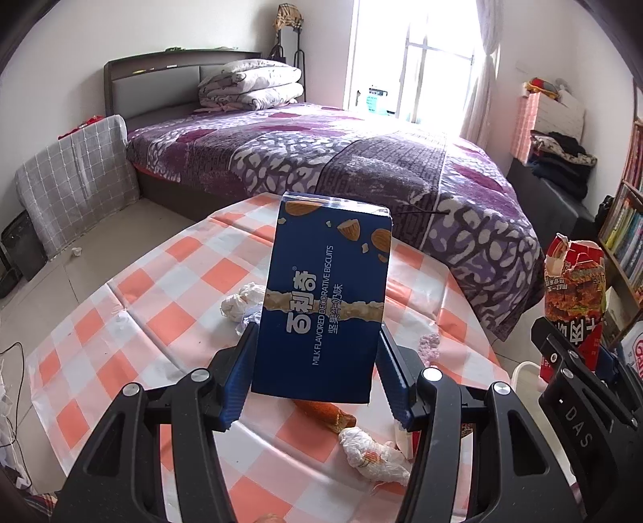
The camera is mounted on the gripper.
farther object (the spot at pixel column 320, row 309 | the spot at pixel column 268, row 87): The spot at pixel column 268, row 87
3D dist the spot at pixel column 268, row 87 to the spot at pixel column 447, row 273: 170 cm
depth difference (the spot at pixel column 353, row 105 farther than the spot at pixel column 447, row 273): 186 cm
the spot at pixel column 363, row 290 distance from lens: 11 cm
